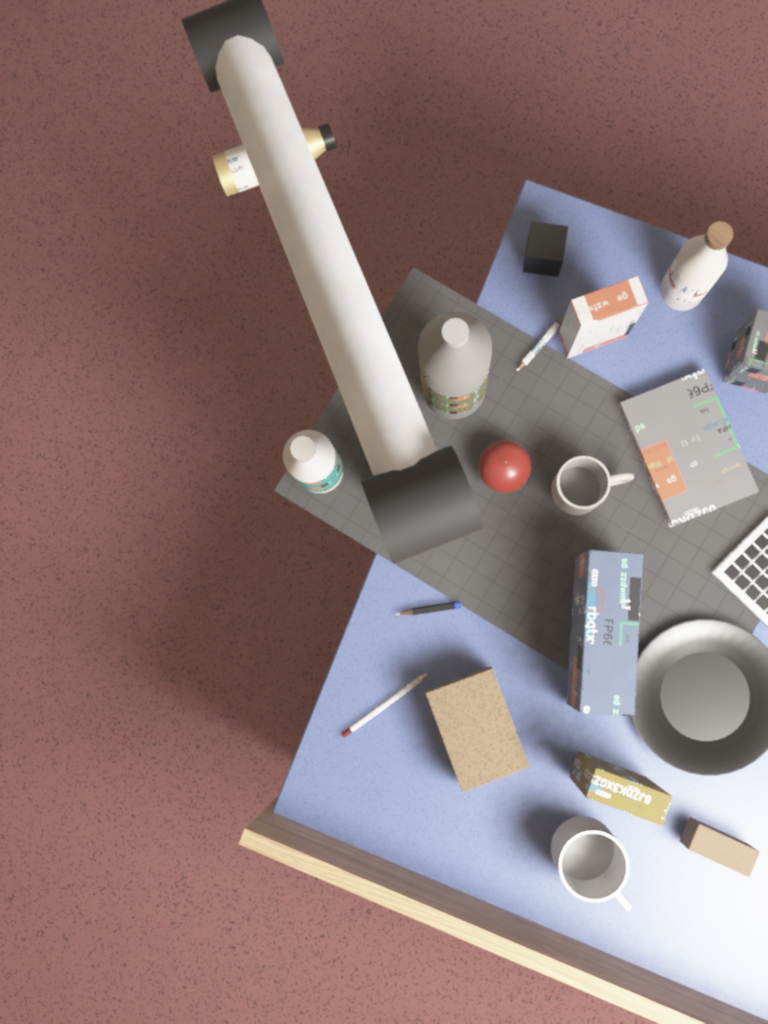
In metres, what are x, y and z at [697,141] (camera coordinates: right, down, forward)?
(0.600, -0.710, 2.263)

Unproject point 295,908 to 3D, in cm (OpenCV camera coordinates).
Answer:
(-16.2, 72.6, 216.2)

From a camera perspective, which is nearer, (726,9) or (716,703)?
(716,703)

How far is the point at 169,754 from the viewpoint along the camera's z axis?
7.225 ft

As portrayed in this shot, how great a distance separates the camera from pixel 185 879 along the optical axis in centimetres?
217.8

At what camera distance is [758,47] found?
7.462 ft

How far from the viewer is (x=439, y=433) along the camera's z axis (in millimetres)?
1624

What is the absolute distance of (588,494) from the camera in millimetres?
1601

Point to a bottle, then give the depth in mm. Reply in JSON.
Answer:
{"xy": [696, 268], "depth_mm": 1471}

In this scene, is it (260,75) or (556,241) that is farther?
(556,241)

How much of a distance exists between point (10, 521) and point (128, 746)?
0.486m

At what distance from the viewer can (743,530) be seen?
1589 mm

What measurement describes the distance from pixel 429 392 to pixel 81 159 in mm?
1176

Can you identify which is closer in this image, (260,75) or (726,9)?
(260,75)

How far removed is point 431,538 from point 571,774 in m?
0.789

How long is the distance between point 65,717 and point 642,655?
116.4 centimetres

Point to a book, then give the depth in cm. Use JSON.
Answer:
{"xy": [688, 447], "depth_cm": 158.2}

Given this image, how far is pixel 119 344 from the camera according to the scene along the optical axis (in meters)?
2.285

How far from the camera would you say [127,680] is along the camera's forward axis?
87.40 inches
